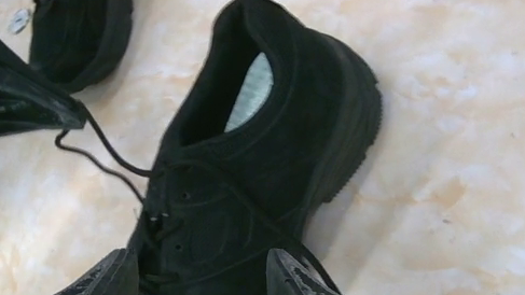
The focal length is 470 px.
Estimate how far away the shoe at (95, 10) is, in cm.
45.5
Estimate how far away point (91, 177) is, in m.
0.436
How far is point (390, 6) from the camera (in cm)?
33.2
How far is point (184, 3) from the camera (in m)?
0.453
